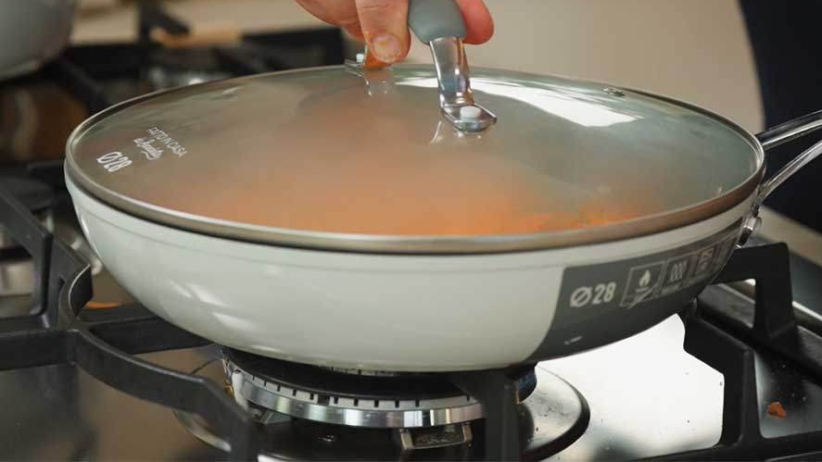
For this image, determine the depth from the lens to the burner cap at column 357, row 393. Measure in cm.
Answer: 87.6
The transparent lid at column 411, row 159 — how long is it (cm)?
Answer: 28.1
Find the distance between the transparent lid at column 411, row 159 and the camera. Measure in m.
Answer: 0.869
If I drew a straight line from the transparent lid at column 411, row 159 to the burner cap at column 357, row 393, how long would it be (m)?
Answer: 0.099
